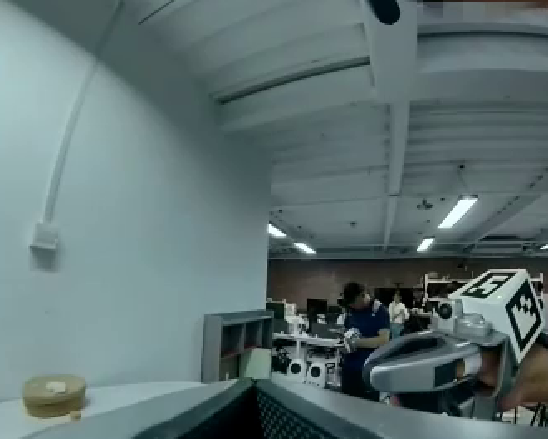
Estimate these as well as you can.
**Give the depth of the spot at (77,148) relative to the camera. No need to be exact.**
Around 87 centimeters

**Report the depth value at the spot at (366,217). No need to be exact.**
Around 419 centimeters

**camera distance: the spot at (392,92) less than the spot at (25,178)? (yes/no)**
No

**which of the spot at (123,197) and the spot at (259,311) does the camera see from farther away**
The spot at (259,311)

